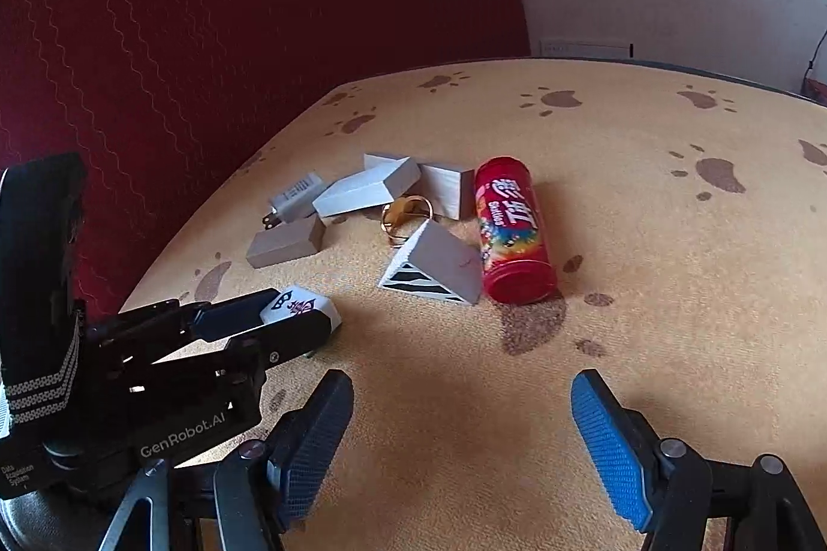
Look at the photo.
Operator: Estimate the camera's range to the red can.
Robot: 0.170 meters
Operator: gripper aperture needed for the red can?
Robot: 0.030 meters
